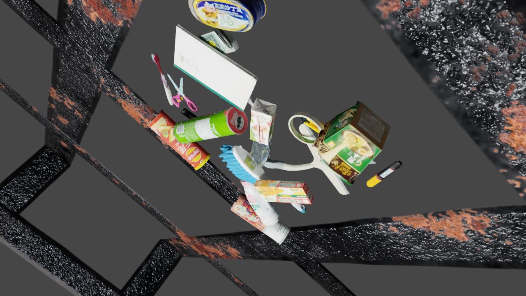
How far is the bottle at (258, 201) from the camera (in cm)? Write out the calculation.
Edge pixels: (244, 181), (274, 225)
Physical span parallel to the image plane ~ 17.3 cm
Span in the image = sqrt((274 - 244)**2 + (225 - 181)**2) = 53 px
Focal length ~ 380 px
Depth = focal length * physical span / span in the image = 380 * 17.3 / 53 = 124.0 cm
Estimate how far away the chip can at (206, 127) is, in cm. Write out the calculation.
Edge pixels: (173, 131), (247, 118)
Physical span parallel to the image plane ~ 20.4 cm
Span in the image = sqrt((247 - 173)**2 + (131 - 118)**2) = 75 px
Depth = focal length * physical span / span in the image = 380 * 20.4 / 75 = 103.4 cm
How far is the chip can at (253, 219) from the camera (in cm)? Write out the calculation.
Edge pixels: (235, 202), (285, 238)
Physical span parallel to the image plane ~ 22.1 cm
Span in the image = sqrt((285 - 235)**2 + (238 - 202)**2) = 62 px
Depth = focal length * physical span / span in the image = 380 * 22.1 / 62 = 135.5 cm
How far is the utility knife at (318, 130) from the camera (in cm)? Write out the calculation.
Edge pixels: (302, 118), (373, 164)
Physical span parallel to the image plane ~ 19.0 cm
Span in the image = sqrt((373 - 302)**2 + (164 - 118)**2) = 85 px
Depth = focal length * physical span / span in the image = 380 * 19.0 / 85 = 84.9 cm
